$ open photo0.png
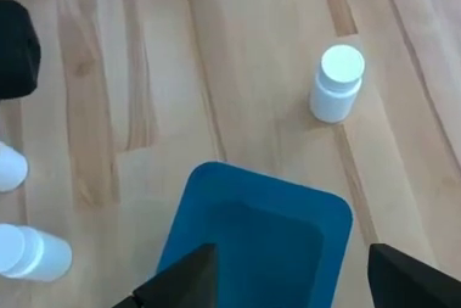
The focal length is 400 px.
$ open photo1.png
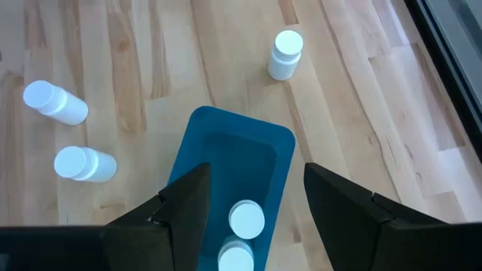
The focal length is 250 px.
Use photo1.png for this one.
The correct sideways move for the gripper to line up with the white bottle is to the left.
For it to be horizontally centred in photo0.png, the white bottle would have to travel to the left.
